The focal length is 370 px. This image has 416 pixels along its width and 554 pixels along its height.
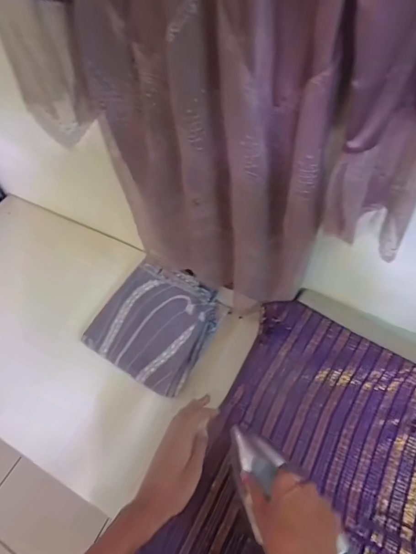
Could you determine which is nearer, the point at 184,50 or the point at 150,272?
the point at 184,50

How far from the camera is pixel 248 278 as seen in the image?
0.69 metres

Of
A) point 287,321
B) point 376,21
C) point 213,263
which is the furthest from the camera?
point 213,263

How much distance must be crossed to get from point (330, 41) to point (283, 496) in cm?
44.8

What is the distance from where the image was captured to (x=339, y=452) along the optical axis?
0.54 metres

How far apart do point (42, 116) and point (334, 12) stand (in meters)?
0.39

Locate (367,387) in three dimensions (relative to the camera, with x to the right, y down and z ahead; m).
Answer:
(0.256, 0.178, 0.588)

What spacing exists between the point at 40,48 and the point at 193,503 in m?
0.64

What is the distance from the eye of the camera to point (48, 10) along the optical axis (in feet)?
1.41

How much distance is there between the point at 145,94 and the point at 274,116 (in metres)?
0.17

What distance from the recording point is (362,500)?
50.6 cm

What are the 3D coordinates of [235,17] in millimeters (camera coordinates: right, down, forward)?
(25, -236, 332)

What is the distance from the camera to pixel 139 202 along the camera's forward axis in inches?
25.87

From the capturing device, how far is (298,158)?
41.0 cm

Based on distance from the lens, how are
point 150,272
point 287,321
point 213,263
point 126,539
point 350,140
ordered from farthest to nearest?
point 150,272 > point 213,263 > point 287,321 > point 126,539 > point 350,140

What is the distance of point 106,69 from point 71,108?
0.10 m

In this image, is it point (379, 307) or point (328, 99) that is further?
point (379, 307)

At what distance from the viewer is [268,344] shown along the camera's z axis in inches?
25.15

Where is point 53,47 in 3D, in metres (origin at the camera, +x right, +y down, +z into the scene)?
(-0.198, -0.295, 0.469)

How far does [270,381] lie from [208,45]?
480 millimetres

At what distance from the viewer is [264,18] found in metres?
0.33

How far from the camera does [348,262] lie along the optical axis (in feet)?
2.97

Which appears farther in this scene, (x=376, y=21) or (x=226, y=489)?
(x=226, y=489)
